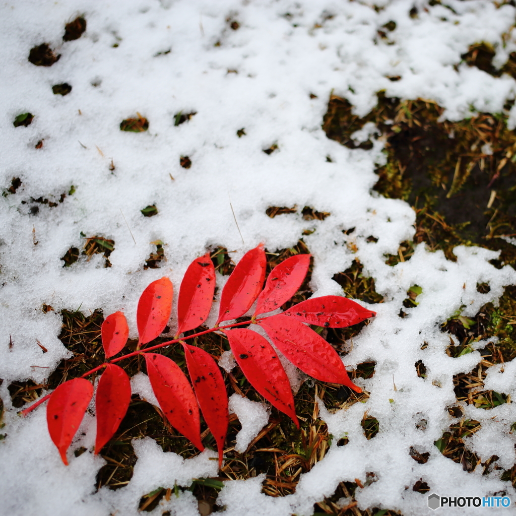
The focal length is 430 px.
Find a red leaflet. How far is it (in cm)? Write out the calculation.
Position in the image: (209, 392)
Opposite edges: (195, 346), (219, 467)
Size in the image = sqrt((219 - 195)**2 + (467 - 346)**2) = 123 px
True size ~ 5.9 cm
Depth = focal length * true size / size in the image = 430 * 5.9 / 123 = 20.6 cm
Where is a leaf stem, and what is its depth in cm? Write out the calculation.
Position in the image: (144, 350)
Opposite edges: (20, 412), (264, 317)
Size in the image = sqrt((264 - 20)**2 + (412 - 317)**2) = 262 px
True size ~ 12.8 cm
Depth = focal length * true size / size in the image = 430 * 12.8 / 262 = 21.0 cm
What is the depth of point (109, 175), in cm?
26.1
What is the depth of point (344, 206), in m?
0.265
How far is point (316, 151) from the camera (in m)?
0.279
